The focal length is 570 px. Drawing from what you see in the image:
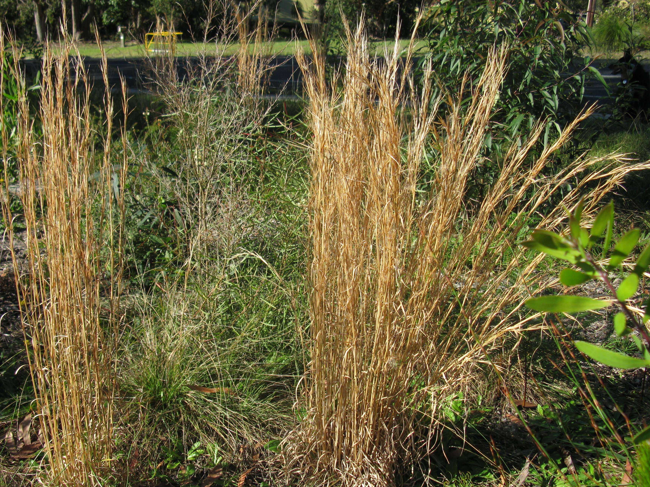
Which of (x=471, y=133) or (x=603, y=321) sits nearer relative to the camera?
(x=471, y=133)

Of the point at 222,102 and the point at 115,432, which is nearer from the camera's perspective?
the point at 115,432

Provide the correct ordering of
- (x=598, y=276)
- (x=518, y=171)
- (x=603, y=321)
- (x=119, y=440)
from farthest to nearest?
(x=603, y=321) > (x=518, y=171) > (x=119, y=440) > (x=598, y=276)

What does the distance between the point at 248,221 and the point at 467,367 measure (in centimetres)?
136

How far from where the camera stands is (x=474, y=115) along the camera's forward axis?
1.81 meters

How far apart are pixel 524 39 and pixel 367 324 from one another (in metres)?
2.34

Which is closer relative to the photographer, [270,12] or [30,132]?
[30,132]

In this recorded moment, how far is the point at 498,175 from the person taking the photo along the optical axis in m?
3.09

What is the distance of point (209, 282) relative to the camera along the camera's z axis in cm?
292

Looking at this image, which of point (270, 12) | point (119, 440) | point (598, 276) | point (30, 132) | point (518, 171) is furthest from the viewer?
point (270, 12)

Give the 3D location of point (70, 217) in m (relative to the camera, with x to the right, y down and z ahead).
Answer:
(-0.71, -0.07, 1.58)

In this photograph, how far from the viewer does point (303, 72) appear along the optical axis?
1.79 meters

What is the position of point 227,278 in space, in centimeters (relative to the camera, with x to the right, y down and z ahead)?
(-48, 17, 283)

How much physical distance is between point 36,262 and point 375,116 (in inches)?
60.2

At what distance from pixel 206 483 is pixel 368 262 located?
110 centimetres

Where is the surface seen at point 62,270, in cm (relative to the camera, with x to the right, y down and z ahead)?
(-74, 8, 159)

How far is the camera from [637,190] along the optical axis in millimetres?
4617

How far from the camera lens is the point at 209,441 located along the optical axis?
2.29m

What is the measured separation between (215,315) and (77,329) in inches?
44.2

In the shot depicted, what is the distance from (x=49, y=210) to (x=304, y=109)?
4.16 ft

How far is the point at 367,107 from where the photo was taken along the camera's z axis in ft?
5.65

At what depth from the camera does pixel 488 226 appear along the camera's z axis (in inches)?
118

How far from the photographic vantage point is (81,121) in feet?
6.76
